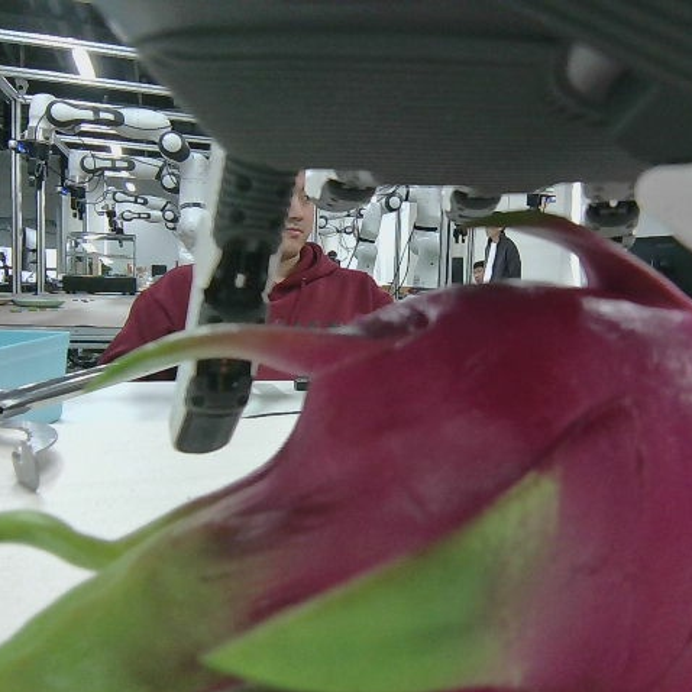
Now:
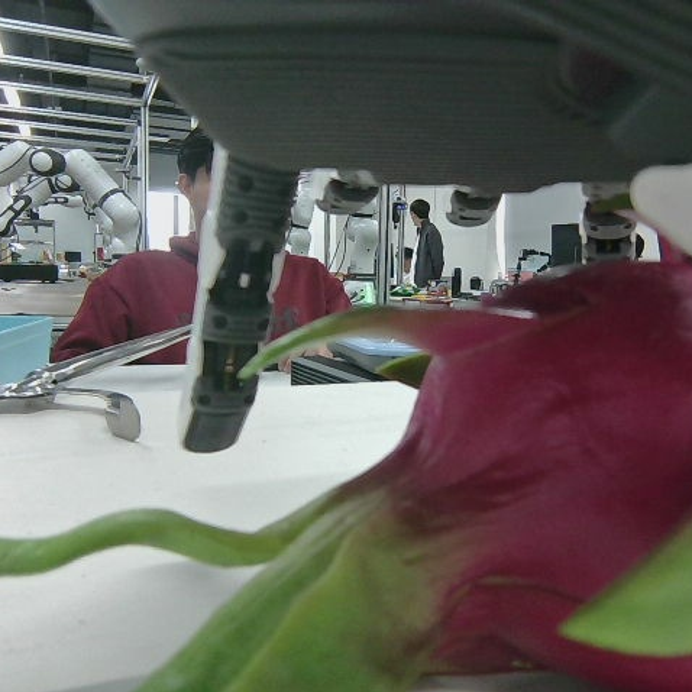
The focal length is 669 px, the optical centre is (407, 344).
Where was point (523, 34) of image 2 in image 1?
on the gripper
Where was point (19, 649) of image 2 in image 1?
out of view
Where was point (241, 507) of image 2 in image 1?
hidden
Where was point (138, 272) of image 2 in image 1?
[183, 286]
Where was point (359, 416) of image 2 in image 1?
hidden
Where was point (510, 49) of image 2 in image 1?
on the gripper
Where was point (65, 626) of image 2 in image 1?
out of view
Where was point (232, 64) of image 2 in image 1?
on the gripper
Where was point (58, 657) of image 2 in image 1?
out of view
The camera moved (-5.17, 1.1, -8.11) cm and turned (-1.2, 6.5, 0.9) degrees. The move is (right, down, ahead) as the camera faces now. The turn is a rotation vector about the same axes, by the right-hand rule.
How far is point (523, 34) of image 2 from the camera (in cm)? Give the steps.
In image 1: it moves with the camera, so can't triangulate
Depth by eye ≈ 7.3 cm
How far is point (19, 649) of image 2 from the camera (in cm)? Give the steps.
In image 1: out of view, so can't triangulate
Depth by eye ≈ 16.6 cm
